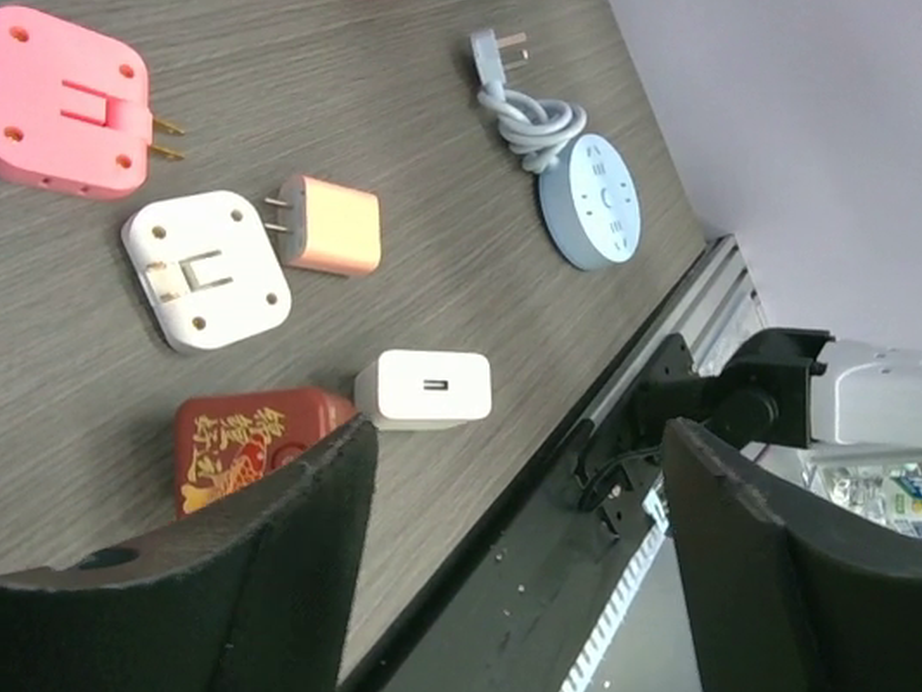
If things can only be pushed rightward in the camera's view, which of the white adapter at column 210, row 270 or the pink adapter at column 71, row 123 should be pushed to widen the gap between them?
the white adapter

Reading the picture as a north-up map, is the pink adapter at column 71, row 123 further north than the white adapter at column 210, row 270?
yes

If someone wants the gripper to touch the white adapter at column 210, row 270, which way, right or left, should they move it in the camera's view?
left

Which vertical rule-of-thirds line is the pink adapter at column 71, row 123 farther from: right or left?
right

